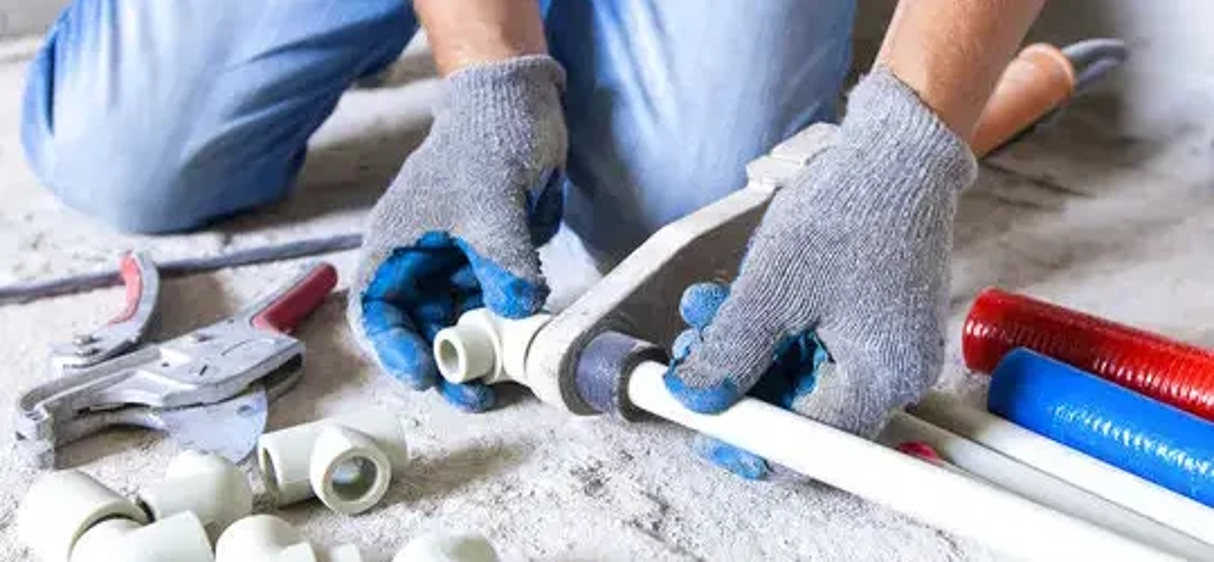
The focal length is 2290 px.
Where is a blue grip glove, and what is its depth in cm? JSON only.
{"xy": [841, 270], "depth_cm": 111.7}
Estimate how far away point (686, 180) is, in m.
1.36
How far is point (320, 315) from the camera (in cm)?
135.0
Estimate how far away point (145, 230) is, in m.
1.48
